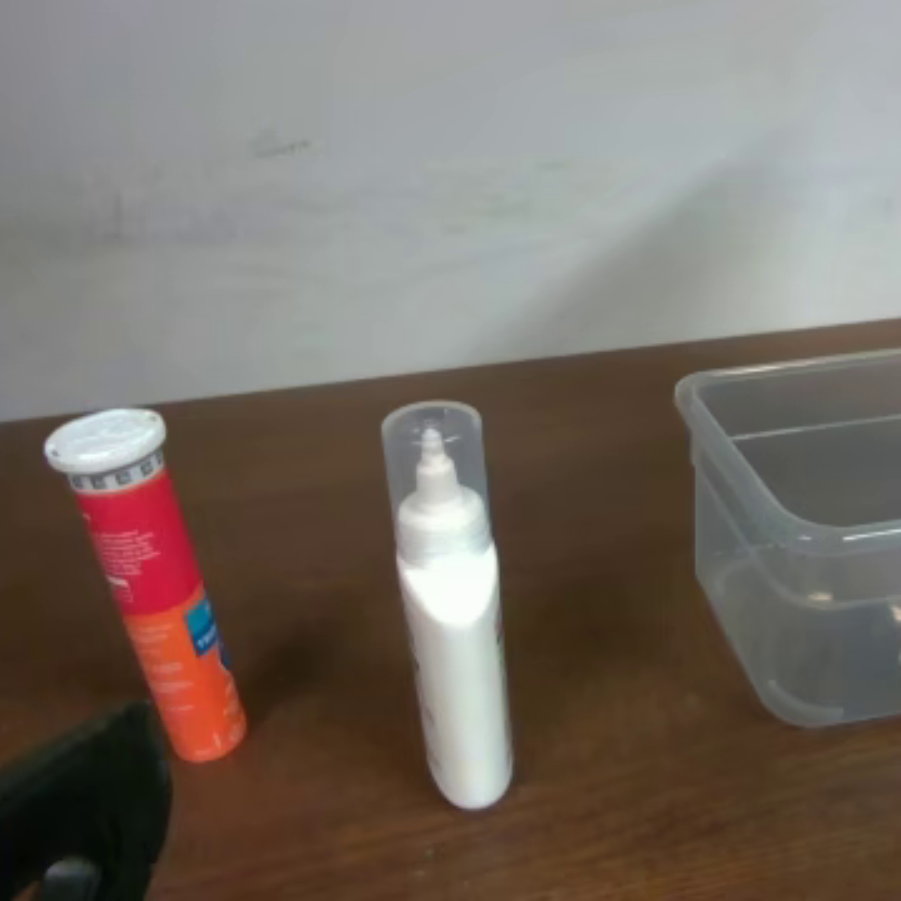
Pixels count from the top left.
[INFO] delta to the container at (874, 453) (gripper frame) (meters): right 0.150; down 0.103; forward 0.285
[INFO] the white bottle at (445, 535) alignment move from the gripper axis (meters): left 0.035; down 0.055
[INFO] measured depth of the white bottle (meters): 0.239
